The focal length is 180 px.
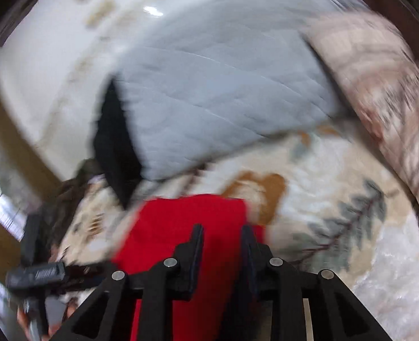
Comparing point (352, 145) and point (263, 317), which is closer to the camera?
point (263, 317)

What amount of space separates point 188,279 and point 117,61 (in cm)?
49.4

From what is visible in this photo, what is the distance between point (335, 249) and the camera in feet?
0.381

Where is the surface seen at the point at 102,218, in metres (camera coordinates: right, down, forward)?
(-0.337, 0.141, 0.456)

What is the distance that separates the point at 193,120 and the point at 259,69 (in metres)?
0.149

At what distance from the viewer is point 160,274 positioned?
0.220 feet

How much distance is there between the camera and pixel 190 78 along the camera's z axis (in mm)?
292

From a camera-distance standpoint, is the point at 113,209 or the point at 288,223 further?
the point at 113,209

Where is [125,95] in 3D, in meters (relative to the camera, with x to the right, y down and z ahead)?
(-0.198, -0.180, 0.351)

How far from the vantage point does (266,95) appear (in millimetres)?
256

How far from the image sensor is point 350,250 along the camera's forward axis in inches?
4.09

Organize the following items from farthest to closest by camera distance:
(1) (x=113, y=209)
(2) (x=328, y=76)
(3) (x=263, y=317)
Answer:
(1) (x=113, y=209)
(2) (x=328, y=76)
(3) (x=263, y=317)

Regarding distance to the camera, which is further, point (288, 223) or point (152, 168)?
point (152, 168)

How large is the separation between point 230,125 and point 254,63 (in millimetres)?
121

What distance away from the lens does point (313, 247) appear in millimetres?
132

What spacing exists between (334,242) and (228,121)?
23.7 cm

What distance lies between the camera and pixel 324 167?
0.188 m

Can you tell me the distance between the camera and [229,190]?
25.6 cm

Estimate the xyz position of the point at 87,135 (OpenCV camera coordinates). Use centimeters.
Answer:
(-72.4, -22.2, 83.7)

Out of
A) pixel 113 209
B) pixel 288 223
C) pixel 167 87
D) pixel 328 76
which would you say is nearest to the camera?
pixel 288 223

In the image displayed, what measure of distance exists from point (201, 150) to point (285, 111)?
166 millimetres

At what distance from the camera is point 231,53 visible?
0.864ft

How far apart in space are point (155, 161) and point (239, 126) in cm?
18.5
